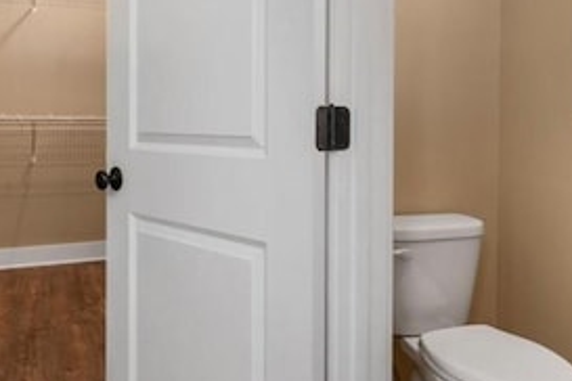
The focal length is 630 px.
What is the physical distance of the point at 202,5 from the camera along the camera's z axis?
4.68 feet

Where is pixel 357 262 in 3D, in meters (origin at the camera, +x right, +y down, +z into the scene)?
(0.14, 0.14, 1.28)

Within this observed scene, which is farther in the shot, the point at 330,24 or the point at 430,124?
the point at 430,124

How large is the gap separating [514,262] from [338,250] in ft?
3.95

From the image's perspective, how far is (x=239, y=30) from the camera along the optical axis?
1.34m

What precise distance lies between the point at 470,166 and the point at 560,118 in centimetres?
34

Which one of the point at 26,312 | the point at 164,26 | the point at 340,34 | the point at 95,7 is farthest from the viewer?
the point at 95,7

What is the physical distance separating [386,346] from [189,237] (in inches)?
20.4

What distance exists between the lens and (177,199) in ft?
5.08

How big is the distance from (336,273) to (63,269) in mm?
3466

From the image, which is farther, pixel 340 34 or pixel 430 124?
pixel 430 124

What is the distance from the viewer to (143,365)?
173cm

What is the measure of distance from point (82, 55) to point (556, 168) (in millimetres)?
3330

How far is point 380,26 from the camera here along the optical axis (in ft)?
4.08

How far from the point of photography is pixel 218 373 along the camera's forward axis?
4.87 feet

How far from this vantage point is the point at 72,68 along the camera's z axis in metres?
4.31

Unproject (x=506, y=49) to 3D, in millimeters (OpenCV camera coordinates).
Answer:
(780, -507, 2208)

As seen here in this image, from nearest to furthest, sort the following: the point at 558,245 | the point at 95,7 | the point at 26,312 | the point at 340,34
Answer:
the point at 340,34 < the point at 558,245 < the point at 26,312 < the point at 95,7

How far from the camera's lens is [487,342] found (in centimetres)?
173

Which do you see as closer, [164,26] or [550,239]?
[164,26]

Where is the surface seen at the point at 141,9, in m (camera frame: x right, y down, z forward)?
(-0.38, -0.48, 1.61)

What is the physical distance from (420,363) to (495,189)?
2.60 feet

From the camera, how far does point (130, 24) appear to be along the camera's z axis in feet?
5.39
